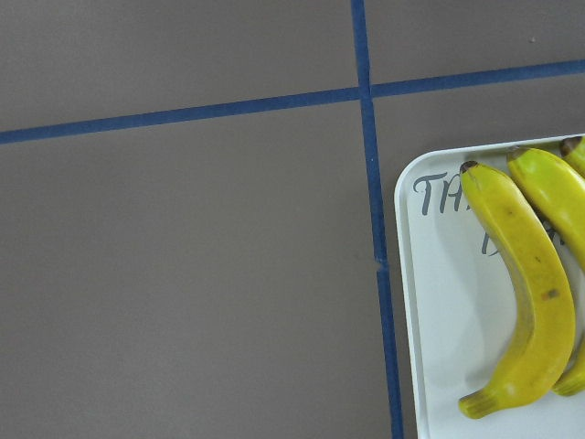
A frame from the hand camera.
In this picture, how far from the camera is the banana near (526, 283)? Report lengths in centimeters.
It's 30.4 cm away.
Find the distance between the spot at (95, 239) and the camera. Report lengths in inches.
13.9 in or so.
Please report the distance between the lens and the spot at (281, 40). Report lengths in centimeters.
I'd say 32.9 cm.
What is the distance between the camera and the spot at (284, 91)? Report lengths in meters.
0.333 m or so.
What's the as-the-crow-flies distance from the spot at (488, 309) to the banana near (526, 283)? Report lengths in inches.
I get 1.7 in.
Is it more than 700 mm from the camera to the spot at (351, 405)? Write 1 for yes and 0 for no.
0
